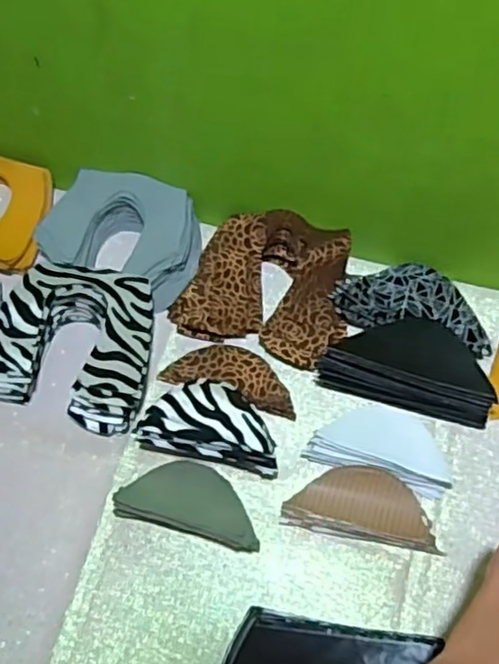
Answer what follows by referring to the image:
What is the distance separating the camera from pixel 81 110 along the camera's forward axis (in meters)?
0.621

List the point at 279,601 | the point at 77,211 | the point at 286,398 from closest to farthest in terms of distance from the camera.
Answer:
1. the point at 279,601
2. the point at 286,398
3. the point at 77,211

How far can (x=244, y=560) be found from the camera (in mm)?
548

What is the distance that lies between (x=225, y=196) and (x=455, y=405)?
0.987 feet

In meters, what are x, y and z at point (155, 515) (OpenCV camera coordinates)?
(-0.076, 0.147, 0.519)

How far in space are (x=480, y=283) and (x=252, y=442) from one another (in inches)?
11.31

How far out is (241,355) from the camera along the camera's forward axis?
62.0 cm

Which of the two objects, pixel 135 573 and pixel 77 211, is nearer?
pixel 135 573

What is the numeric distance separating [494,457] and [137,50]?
45.7 cm

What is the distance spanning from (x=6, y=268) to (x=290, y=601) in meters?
0.418

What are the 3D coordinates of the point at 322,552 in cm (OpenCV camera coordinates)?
(6.0, 18.6, 55.7)

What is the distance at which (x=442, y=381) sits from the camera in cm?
58.9

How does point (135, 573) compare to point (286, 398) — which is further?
point (286, 398)

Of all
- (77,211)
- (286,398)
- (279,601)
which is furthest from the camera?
(77,211)

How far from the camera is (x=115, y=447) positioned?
589 mm

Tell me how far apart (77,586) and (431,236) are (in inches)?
17.80

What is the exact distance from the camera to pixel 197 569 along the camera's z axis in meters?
0.545

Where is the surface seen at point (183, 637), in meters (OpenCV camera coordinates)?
(-0.054, 0.247, 0.523)

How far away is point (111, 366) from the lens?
0.588 meters

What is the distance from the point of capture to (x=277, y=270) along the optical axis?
0.689 meters

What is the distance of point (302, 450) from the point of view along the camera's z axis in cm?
59.8

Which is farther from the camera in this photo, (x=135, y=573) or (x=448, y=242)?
(x=448, y=242)

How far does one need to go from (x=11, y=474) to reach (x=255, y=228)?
0.330m
